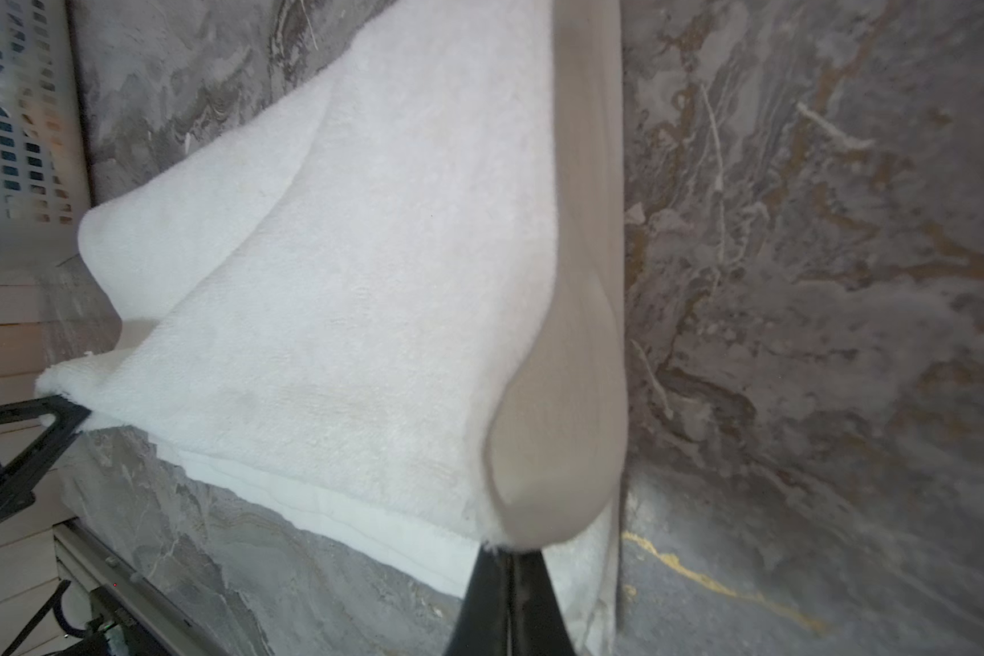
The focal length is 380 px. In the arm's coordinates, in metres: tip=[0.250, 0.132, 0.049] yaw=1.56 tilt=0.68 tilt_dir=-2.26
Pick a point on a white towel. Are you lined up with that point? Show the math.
White towel: at (360, 280)
Going straight down, the gripper lands at: (564, 473)
Error right in the picture ≈ -0.050 m
Error up in the picture ≈ 0.059 m
Picture right, in the arm's axes = (cos(yaw), sin(yaw)) = (cos(1.56), sin(1.56)) = (0.011, 1.000)
Picture up, in the arm's axes = (-sin(yaw), cos(yaw)) = (-1.000, 0.011)
Move = error right * picture right + error up * picture up = -0.050 * (0.011, 1.000) + 0.059 * (-1.000, 0.011) = (-0.060, -0.049) m
Target = tip + move = (0.250, 0.132) + (-0.060, -0.049) = (0.190, 0.083) m
Distance to move = sqrt((-0.060)^2 + (-0.049)^2) = 0.077 m
Lined up (within 0.02 m)? 0.077 >= 0.02, so no
